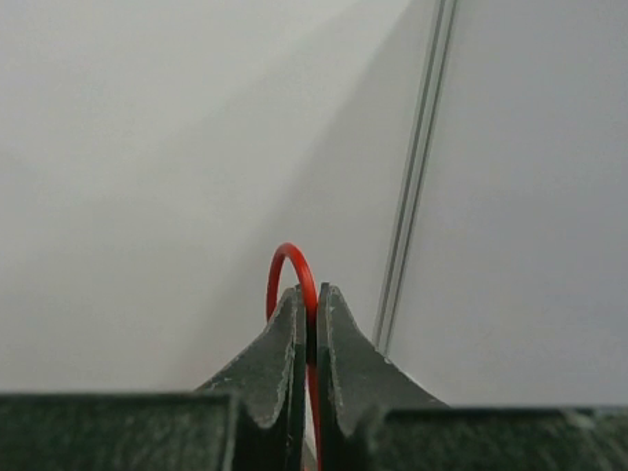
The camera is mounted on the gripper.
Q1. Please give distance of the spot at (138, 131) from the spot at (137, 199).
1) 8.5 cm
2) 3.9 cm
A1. 1

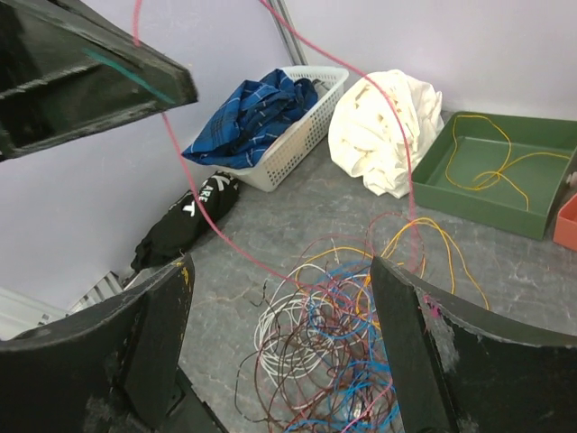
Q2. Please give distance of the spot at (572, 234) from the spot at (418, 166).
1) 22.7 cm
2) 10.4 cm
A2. 1

